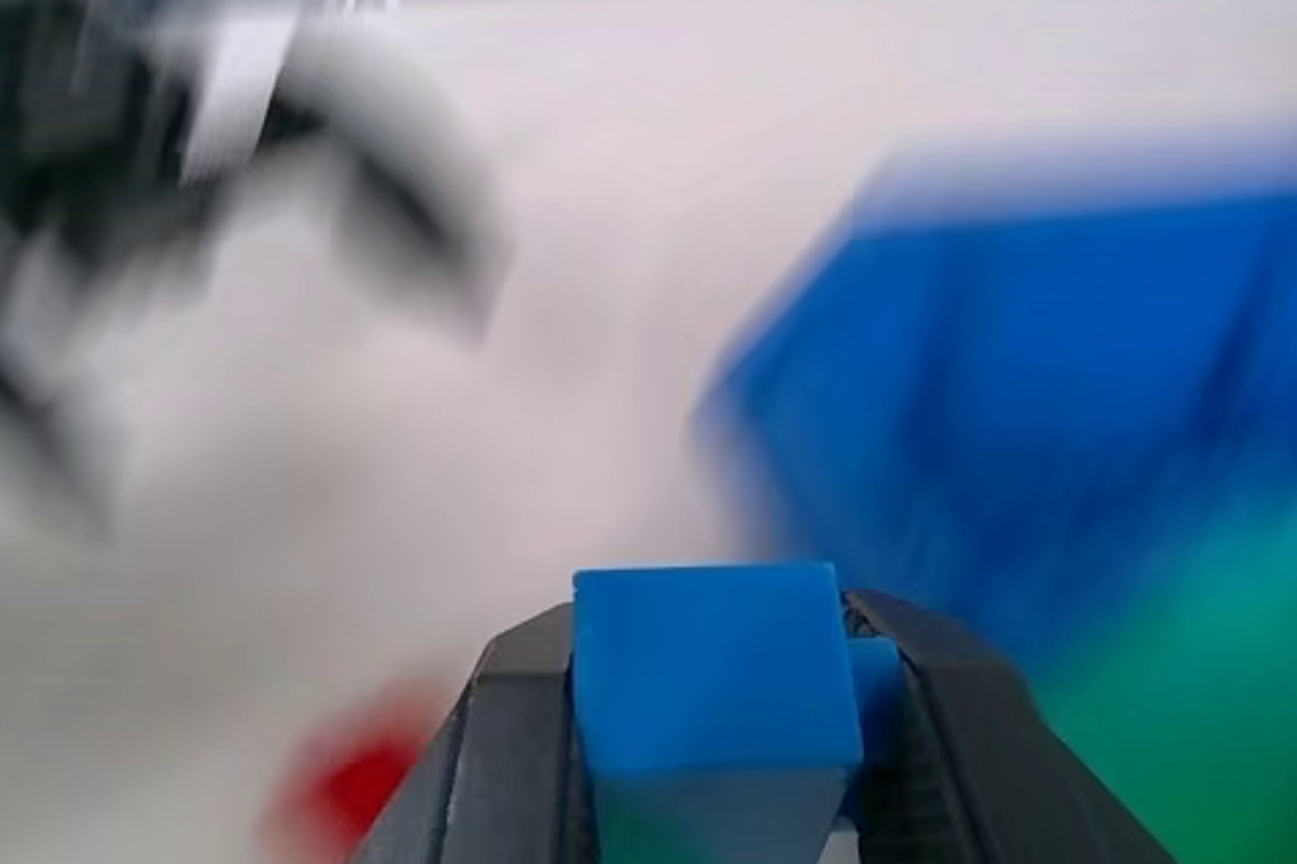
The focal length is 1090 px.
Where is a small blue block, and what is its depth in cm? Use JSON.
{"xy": [717, 718], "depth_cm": 7.5}
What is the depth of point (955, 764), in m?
0.069
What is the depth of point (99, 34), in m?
0.189
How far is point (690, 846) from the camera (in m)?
0.086
